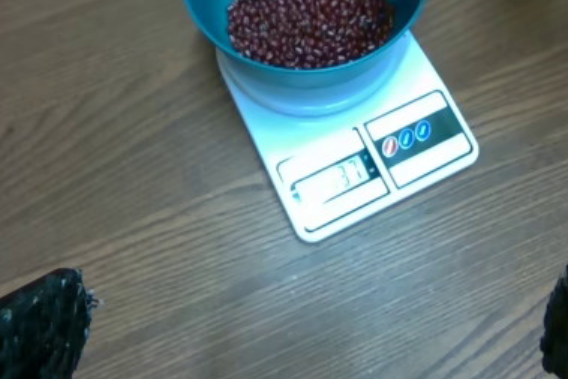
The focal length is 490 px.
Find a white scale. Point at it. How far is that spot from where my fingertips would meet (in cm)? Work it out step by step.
Where the fingertips would meet: pixel (320, 298), depth ≈ 9.5 cm
White scale: pixel (361, 140), depth ≈ 36.7 cm
Forward = object depth − fingertip depth = 36.7 − 9.5 = 27.2 cm
Right of the fingertips ≈ 2.8 cm
Down from the fingertips ≈ -2.3 cm
Distance = √(forward² + right² + down²) = √(27.2² + 2.8² + (-2.3)²) = 27.4 cm
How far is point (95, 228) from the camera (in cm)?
36.2
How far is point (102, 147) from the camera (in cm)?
38.6
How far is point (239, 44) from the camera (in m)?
0.37
